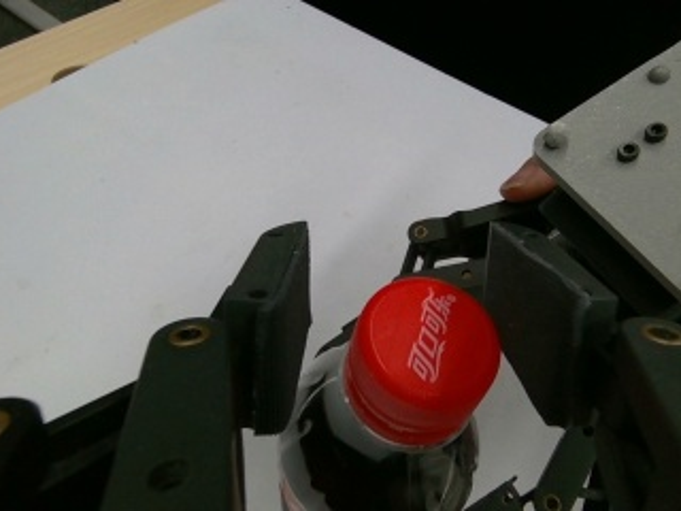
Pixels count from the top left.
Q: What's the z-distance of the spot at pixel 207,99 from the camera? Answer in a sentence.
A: Along the camera's viewing axis, the spot at pixel 207,99 is 401 mm out.
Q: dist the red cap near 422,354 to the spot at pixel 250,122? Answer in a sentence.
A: distance from the red cap near 422,354 to the spot at pixel 250,122 is roughly 335 mm
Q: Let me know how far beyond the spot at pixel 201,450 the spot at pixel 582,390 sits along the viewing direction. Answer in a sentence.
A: The depth of the spot at pixel 582,390 exceeds that of the spot at pixel 201,450 by 23 mm.
